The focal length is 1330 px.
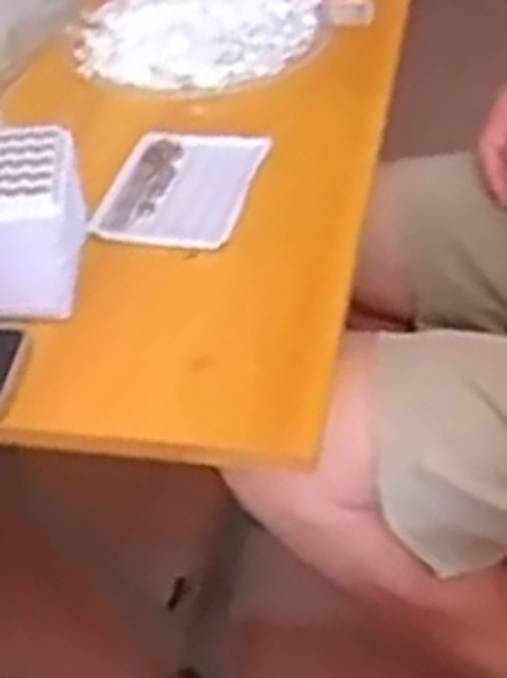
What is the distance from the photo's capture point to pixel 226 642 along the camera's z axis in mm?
1250

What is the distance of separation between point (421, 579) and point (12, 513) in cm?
40.9

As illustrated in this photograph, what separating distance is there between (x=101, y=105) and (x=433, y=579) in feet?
1.44

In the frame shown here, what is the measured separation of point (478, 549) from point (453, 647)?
0.12 m

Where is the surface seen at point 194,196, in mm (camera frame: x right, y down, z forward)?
(-40, -96, 895)

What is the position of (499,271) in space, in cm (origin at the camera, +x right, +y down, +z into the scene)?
(18.4, -5.1, 101.3)

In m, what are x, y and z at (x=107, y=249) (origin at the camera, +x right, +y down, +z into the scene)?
(-0.096, -0.059, 0.875)

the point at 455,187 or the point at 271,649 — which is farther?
the point at 271,649

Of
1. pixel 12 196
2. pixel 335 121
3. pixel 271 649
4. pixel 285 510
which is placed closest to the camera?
pixel 12 196

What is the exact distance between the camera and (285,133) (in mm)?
992

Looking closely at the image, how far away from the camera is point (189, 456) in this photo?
0.74 metres

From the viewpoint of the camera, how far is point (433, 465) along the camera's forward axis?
83.4cm

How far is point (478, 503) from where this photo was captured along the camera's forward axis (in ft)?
2.77

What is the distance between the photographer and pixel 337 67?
41.53 inches

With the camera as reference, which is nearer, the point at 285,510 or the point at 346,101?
the point at 285,510

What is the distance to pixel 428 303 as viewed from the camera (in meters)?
1.05

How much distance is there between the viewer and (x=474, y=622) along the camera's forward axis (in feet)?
3.08

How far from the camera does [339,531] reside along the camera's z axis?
87.9 cm

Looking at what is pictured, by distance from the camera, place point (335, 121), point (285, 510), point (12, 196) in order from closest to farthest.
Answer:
point (12, 196) → point (285, 510) → point (335, 121)

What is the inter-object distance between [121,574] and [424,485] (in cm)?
42.0

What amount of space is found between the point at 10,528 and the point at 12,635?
108 millimetres

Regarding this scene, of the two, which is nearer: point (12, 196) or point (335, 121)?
point (12, 196)

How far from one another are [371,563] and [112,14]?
0.50m
